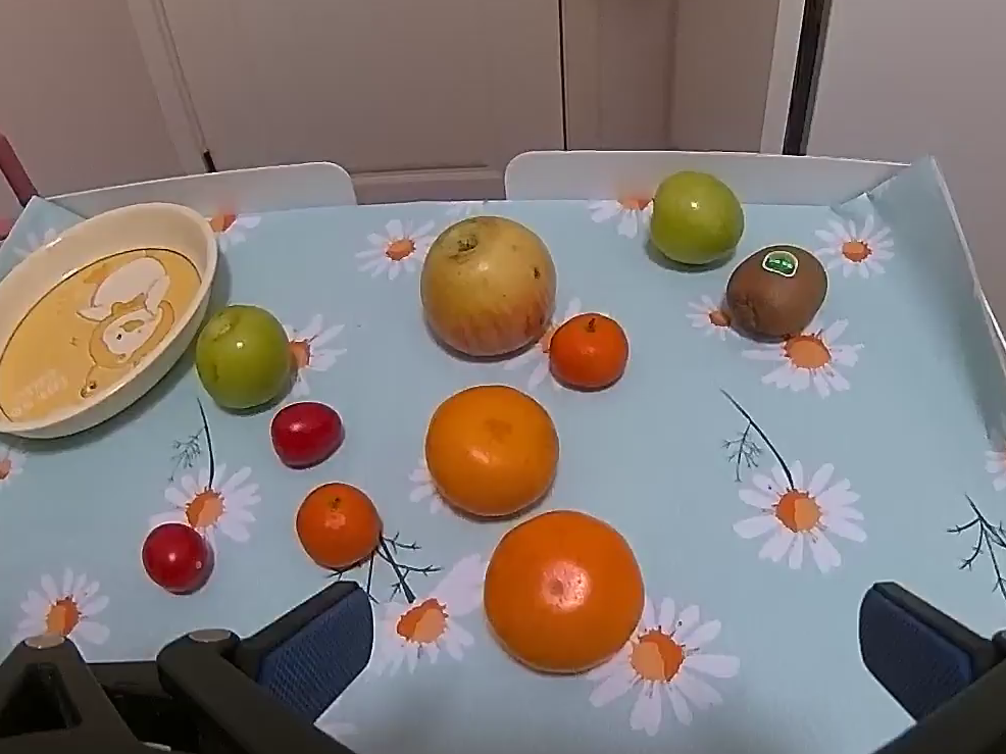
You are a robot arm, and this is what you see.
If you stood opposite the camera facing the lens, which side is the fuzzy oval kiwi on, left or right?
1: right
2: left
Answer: 2
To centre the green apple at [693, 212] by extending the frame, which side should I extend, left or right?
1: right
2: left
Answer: 1
